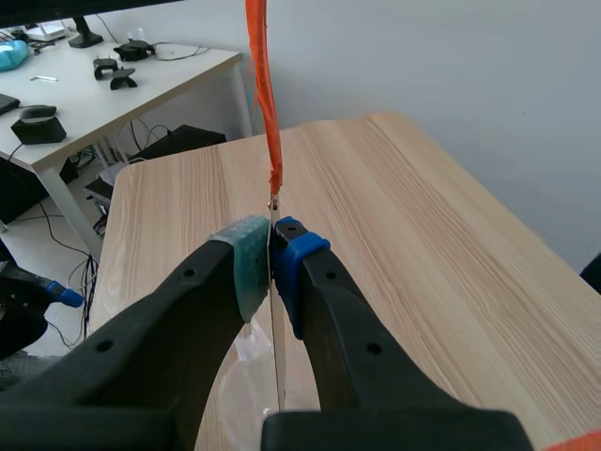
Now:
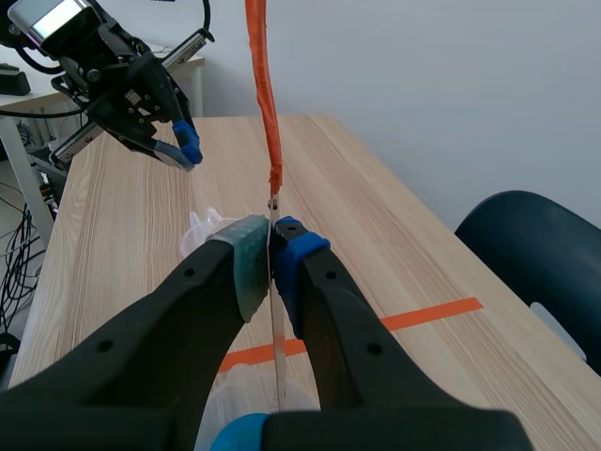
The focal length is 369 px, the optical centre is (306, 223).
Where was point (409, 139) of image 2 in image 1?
[495, 120]
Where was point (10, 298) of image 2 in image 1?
hidden
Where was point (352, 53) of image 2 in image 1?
[412, 23]
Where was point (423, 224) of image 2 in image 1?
[541, 273]
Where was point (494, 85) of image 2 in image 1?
out of view
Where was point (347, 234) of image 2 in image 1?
[437, 303]
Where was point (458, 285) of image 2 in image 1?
out of view
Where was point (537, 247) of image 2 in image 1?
out of view
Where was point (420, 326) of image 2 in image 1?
out of view
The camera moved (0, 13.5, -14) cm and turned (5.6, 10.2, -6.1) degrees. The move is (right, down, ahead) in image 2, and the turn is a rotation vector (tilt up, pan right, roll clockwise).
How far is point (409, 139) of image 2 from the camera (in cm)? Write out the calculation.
In image 1: (495, 120)
Lens distortion: small
Corrected for the turn = (495, 120) rotated by (-5.6, -10.2, 6.1) degrees = (423, 179)
Shift in y = 179 - 139 = 40 px
Pixels from centre = 179 - 223 = -44 px
Depth = (focal length · move down - pixels from centre · move ahead) / shift = (369 · 13.5 - (-44) · (-14)) / 40 = (4981.5 - 616) / 40 = 4365.5 / 40 = 109.1 cm
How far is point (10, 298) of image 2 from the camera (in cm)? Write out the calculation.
In image 1: hidden, so can't triangulate
Estimated depth ≈ 117.5 cm
